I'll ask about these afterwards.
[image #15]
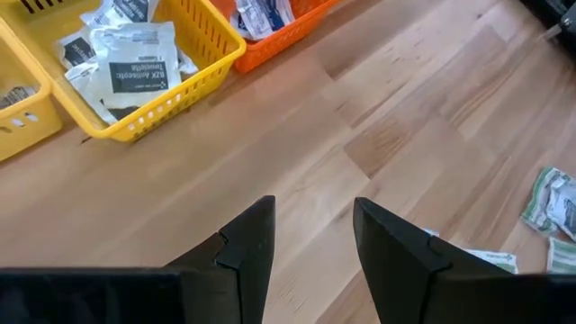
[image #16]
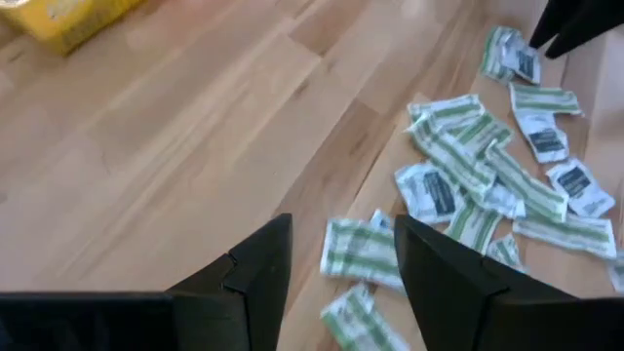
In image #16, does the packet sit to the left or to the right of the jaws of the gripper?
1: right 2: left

1: right

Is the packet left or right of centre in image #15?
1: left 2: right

1: left

